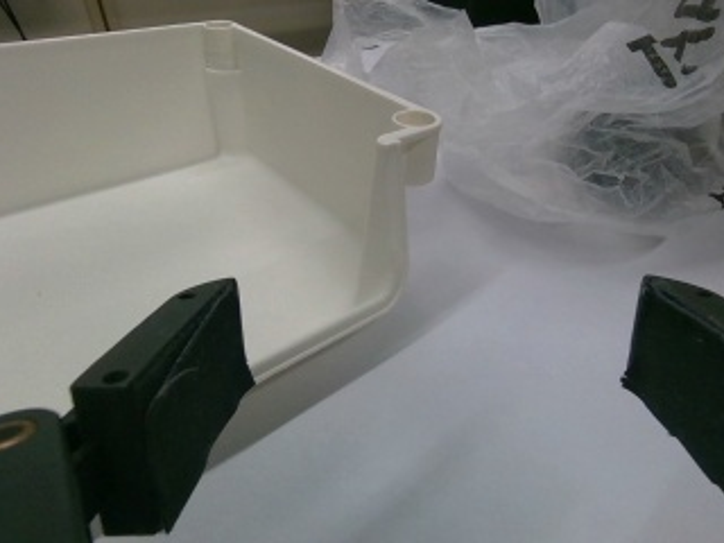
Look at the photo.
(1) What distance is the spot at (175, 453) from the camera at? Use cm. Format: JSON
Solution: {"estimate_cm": 7.1}
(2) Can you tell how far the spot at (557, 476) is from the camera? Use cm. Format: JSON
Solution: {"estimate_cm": 16.0}
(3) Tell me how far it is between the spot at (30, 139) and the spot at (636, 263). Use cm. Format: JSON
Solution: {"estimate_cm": 32.3}
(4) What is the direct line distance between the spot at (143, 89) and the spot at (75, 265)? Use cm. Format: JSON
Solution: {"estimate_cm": 11.1}
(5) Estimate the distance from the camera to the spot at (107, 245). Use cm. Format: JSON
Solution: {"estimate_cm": 25.4}
